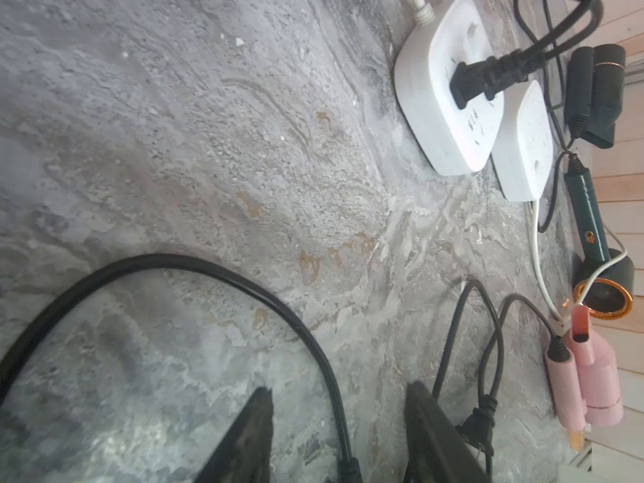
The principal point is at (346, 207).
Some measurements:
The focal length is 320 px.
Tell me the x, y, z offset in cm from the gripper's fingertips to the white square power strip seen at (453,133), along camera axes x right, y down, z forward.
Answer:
(7.1, -10.0, 10.4)
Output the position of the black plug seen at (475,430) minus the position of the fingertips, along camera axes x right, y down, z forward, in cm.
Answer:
(10.7, 10.6, 15.4)
